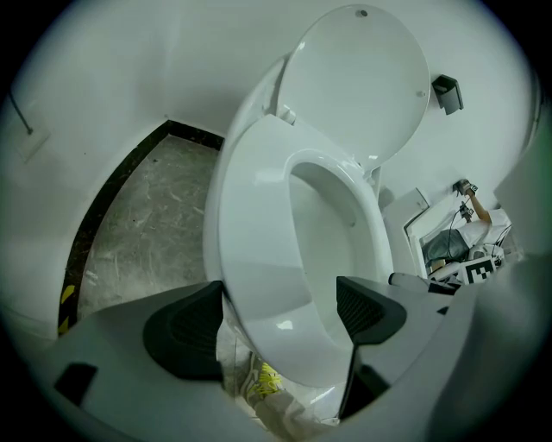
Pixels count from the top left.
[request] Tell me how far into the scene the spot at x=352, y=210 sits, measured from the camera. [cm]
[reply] That's 33.7 cm.
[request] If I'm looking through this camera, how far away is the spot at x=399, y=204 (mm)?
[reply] Estimated at 721 mm.
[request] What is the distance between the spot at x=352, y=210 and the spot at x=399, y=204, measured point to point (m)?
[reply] Around 0.757 m.
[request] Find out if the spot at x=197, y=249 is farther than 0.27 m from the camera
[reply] Yes
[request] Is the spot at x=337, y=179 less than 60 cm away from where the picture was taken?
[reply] Yes
